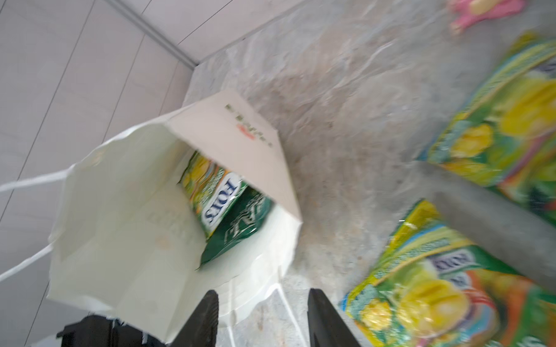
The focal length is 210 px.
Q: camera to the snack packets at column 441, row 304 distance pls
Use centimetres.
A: Approximately 17.3 centimetres.
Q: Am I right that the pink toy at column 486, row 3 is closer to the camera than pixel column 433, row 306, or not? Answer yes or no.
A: No.
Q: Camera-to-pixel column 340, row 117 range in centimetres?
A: Approximately 32.2 centimetres.
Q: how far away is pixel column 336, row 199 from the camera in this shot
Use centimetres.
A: Approximately 28.6 centimetres.
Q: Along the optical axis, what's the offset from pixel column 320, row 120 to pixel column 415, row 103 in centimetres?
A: Approximately -8.0 centimetres.
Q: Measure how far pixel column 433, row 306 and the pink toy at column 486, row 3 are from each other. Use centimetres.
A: Approximately 27.9 centimetres.
